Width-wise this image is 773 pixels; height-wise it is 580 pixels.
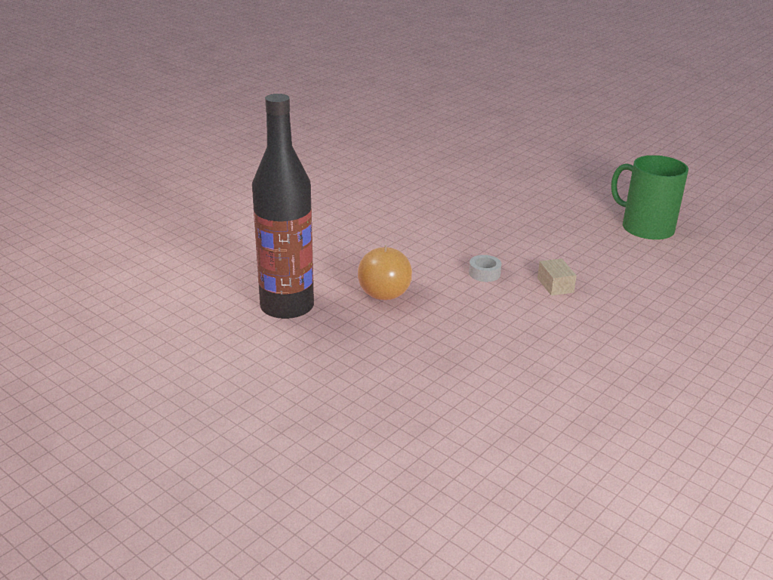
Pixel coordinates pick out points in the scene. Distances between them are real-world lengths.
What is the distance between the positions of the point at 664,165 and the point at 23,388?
1.020m

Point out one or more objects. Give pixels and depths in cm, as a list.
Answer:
- bottle [282,220]: 112.7 cm

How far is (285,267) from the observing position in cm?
116.5

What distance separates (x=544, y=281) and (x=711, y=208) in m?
0.427

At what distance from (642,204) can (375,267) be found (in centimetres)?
47.4

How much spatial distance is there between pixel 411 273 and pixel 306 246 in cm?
15.9

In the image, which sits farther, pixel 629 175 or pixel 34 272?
pixel 629 175

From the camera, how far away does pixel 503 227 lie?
4.748 ft

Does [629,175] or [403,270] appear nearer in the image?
[403,270]

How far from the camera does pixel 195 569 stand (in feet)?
2.762

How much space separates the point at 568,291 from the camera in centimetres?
127.6

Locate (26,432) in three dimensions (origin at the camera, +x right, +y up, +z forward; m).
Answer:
(-0.410, -0.162, 1.002)

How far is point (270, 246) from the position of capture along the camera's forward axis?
1.151 metres

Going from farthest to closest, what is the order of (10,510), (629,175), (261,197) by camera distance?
(629,175) → (261,197) → (10,510)

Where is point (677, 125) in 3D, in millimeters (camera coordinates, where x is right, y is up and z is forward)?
(612, 345, 1851)

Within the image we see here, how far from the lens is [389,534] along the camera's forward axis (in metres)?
0.884

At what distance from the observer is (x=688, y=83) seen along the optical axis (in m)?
2.084

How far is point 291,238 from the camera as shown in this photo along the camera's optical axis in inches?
45.05
